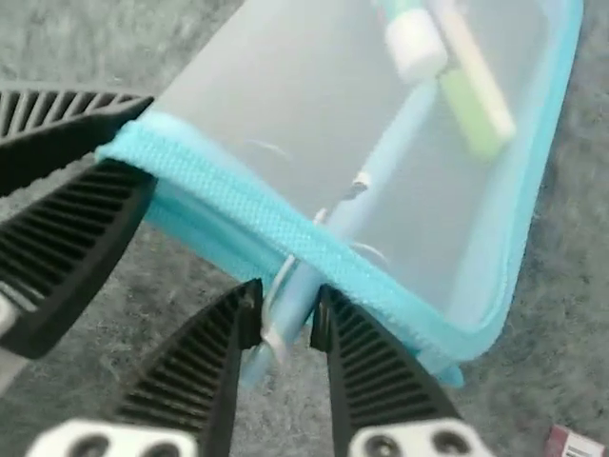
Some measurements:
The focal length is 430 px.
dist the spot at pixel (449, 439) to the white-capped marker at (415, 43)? ~7.7 in
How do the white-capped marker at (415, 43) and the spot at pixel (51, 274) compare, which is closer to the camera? the spot at pixel (51, 274)
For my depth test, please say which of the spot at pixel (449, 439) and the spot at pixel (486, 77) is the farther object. the spot at pixel (486, 77)
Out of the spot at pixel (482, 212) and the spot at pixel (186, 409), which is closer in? the spot at pixel (186, 409)
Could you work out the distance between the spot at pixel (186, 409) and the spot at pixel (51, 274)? ~1.9 in
